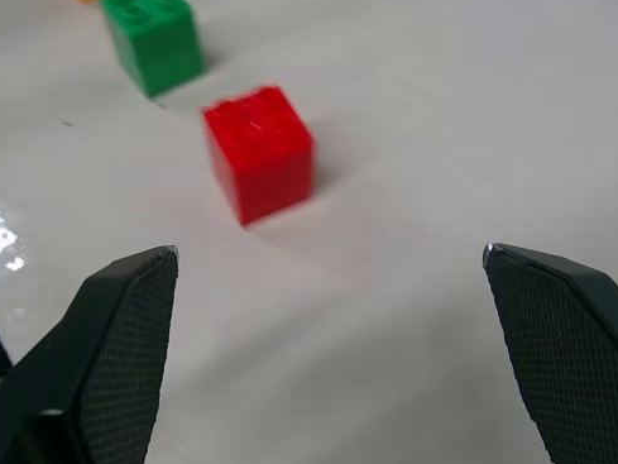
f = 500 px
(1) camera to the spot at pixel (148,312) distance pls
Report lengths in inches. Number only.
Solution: 3
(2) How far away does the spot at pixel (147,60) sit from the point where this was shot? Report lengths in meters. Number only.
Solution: 0.20
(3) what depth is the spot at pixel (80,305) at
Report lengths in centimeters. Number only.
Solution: 7
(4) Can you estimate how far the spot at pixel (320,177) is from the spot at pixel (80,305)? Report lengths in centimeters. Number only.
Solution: 14
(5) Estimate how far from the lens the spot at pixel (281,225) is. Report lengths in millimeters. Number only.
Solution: 187
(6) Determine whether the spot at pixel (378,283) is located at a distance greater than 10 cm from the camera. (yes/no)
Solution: Yes.
